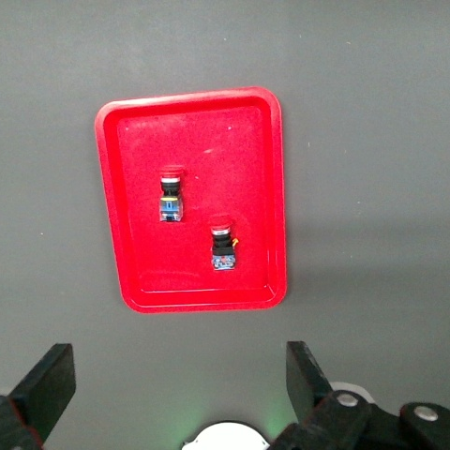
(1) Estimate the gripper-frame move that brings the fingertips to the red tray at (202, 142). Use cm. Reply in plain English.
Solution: Your fingertips get to the red tray at (202, 142) if you move the hand 0.6 cm right, 15.8 cm up and 39.1 cm forward.
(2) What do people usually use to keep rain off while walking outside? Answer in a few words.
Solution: An umbrella
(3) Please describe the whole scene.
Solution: A red tray with rounded corners lies on a plain grey surface, holding two small parts with red tops, black middles and blue lower sections. Black gripper fingers show at the lower left and lower right, and part of a white rounded object is at the bottom edge.
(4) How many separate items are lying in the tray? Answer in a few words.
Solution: Two items
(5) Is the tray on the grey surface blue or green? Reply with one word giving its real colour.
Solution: Red
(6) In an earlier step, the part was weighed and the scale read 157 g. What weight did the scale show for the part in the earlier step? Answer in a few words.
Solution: 157 g
